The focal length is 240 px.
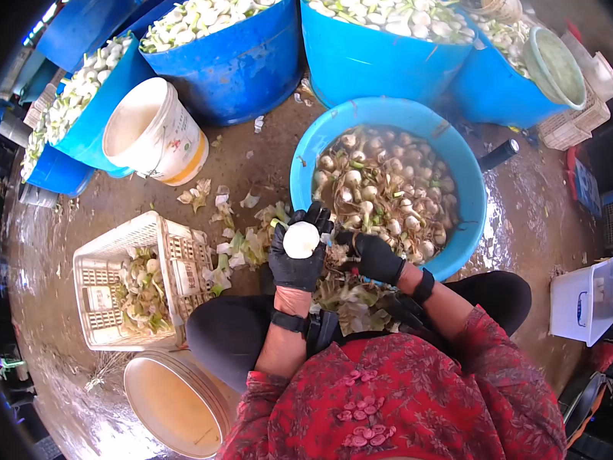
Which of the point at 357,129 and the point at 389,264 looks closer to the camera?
the point at 389,264

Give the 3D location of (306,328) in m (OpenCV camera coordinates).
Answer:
(-0.003, 0.151, 0.343)

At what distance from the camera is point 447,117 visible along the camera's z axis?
2.511 ft

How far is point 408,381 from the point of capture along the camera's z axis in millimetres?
196

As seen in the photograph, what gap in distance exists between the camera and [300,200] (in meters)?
0.584

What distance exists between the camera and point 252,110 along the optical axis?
79.4 centimetres

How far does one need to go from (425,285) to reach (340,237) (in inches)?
7.04

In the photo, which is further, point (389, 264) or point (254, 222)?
point (254, 222)

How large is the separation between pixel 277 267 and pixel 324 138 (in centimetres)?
45.2

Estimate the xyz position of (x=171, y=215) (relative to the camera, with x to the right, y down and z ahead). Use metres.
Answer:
(-0.529, -0.059, 0.817)

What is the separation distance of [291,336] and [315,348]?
0.041m

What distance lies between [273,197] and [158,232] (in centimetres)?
39.0

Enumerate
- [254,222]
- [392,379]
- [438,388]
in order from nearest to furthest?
1. [438,388]
2. [392,379]
3. [254,222]

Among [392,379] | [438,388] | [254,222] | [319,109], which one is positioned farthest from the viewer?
[319,109]

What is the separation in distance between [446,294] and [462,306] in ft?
0.117

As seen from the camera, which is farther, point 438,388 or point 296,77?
point 296,77

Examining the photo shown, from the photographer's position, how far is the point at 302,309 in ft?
1.156

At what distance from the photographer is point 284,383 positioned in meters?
0.294

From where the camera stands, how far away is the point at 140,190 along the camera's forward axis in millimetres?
860

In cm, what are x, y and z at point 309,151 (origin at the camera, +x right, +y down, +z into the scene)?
(0.6, -21.4, 62.3)

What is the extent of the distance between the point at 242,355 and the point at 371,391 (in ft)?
0.630

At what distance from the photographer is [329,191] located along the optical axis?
0.654 m

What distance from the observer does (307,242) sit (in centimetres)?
34.8
